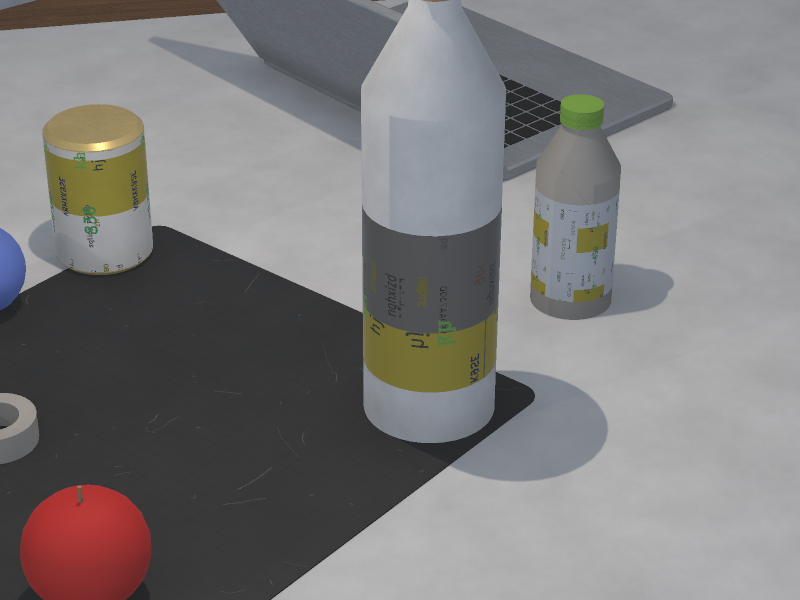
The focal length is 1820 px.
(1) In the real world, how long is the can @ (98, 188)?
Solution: around 13 cm
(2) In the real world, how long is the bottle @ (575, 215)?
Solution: around 17 cm
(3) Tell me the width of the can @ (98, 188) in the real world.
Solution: around 7 cm
